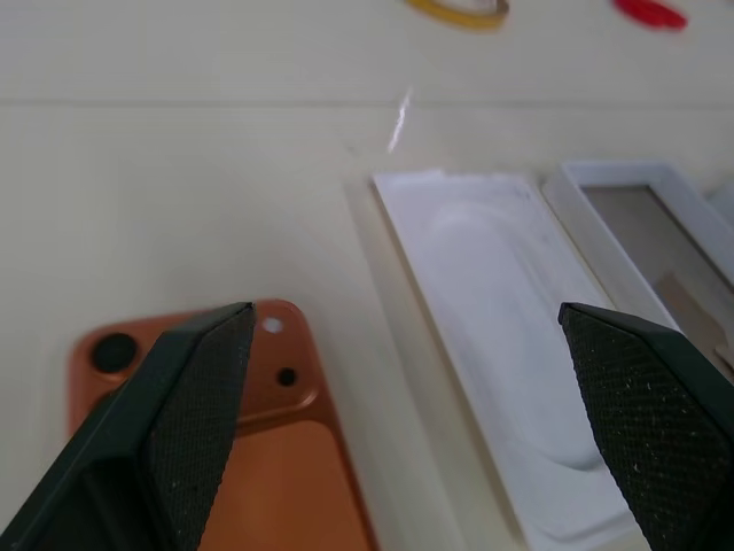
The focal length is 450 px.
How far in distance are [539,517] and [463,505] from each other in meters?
0.027

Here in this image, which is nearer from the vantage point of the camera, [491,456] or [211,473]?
[211,473]

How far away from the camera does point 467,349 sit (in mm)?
190

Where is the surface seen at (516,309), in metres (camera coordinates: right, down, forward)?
(0.071, 0.015, 0.213)

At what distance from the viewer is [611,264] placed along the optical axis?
239mm

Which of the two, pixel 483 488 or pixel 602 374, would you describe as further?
pixel 483 488

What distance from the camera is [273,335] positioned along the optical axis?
0.154m

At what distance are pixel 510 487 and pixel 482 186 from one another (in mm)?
161

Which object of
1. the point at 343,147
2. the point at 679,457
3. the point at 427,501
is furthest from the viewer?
the point at 343,147

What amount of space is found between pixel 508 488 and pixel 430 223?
12.4 centimetres

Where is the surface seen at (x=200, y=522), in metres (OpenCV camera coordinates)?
(-0.026, 0.039, 0.071)

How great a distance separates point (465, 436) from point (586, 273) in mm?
124

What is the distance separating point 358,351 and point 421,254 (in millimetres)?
59

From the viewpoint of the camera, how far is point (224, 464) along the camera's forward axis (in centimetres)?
8.2

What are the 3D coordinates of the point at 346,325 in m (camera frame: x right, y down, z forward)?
(-0.008, 0.020, 0.187)

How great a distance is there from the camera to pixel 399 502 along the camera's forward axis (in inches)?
6.02

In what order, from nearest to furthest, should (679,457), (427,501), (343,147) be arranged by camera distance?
(679,457), (427,501), (343,147)

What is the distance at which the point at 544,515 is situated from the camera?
0.158 m

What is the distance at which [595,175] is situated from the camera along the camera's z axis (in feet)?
0.931

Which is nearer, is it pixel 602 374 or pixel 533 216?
pixel 602 374

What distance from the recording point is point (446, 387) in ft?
0.595

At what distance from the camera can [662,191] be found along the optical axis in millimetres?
300
